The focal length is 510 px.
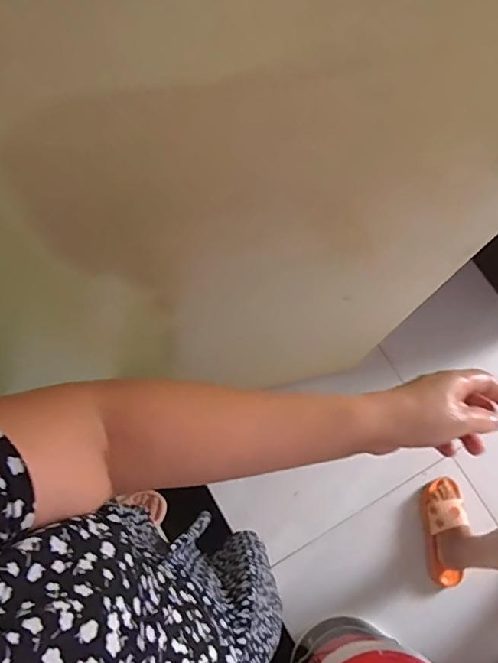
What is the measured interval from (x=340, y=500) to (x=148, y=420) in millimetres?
1091

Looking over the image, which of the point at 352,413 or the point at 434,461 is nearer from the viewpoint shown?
the point at 352,413

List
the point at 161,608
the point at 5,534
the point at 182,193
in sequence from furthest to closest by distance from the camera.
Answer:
the point at 182,193 → the point at 161,608 → the point at 5,534

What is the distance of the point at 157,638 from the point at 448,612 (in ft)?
3.993

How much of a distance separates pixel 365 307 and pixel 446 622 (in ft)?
3.089

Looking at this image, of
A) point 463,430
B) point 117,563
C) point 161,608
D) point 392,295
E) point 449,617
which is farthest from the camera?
point 449,617

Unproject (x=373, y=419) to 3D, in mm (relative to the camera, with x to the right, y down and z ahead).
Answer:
(89, 63, 365)

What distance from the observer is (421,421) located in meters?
0.376

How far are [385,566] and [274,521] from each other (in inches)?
11.69

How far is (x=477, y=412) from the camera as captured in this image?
15.86 inches

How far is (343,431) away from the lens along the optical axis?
0.369 m

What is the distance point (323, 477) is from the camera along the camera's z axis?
4.377 feet

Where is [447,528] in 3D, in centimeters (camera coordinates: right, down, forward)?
(48.4, 48.4, 124.0)

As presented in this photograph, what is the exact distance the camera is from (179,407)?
0.345 metres

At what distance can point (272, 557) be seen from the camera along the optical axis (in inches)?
49.35

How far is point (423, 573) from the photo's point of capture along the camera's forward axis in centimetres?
127.5

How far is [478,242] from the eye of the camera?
0.692 meters

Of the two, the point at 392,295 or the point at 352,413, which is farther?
the point at 392,295

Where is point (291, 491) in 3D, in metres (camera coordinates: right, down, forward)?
(0.110, 0.420, 1.319)

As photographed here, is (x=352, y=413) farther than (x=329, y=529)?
No

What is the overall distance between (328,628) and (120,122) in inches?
45.39

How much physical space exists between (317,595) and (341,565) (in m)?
0.093

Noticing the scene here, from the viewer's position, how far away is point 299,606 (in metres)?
1.220
